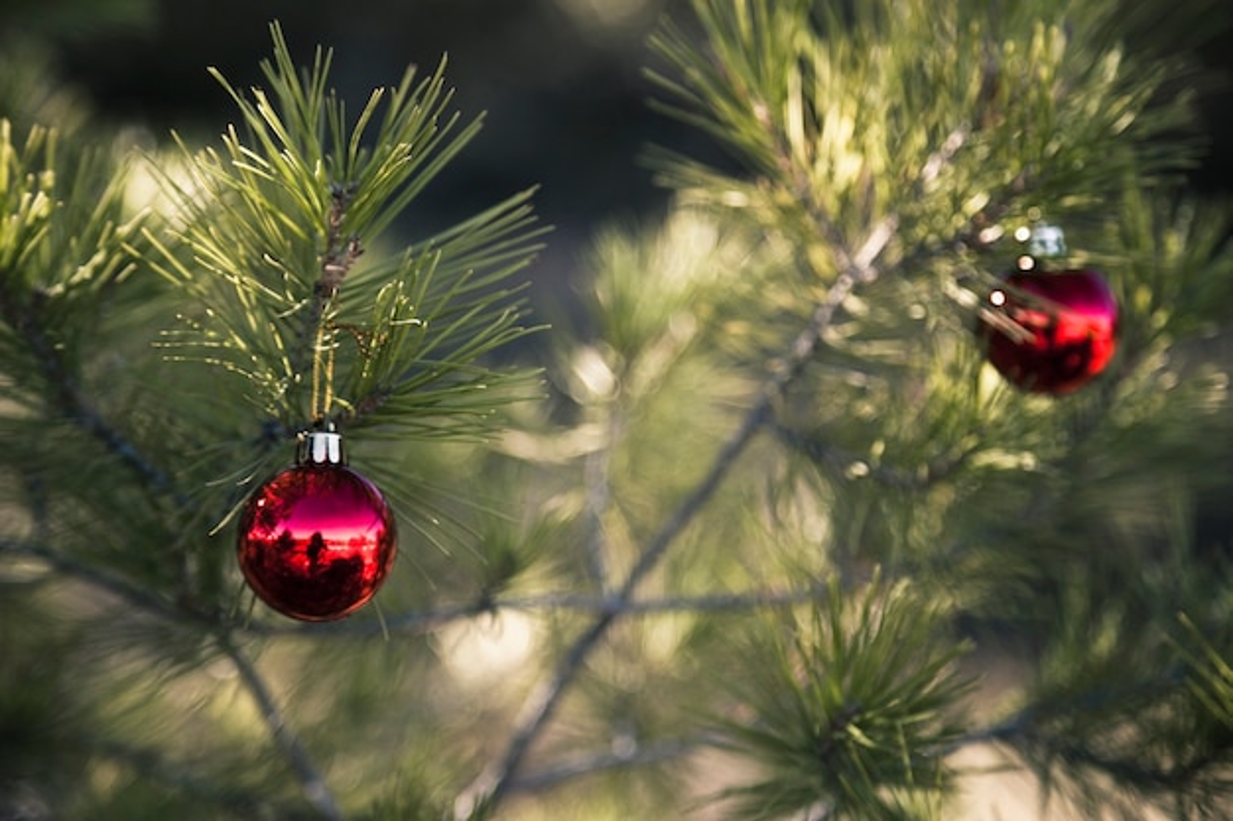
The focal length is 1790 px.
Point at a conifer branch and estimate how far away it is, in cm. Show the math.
Pixel: (682, 512)
Edges: (475, 796), (895, 223)
Size in pixels = sqrt((895 - 475)^2 + (796 - 223)^2) = 710 px
True size: about 23.4 cm
Distance from the camera = focal length * true size / size in pixels = 1790 * 23.4 / 710 = 59.0 cm
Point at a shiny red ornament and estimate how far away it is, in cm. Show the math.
Pixel: (316, 536)
Edges: (308, 621), (327, 434)
Size in pixels = sqrt((327 - 308)^2 + (621 - 434)^2) = 188 px
True size: about 4.6 cm
Distance from the camera = focal length * true size / size in pixels = 1790 * 4.6 / 188 = 43.8 cm
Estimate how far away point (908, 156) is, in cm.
51.7
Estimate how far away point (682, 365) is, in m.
0.72
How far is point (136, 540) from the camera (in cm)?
50.8
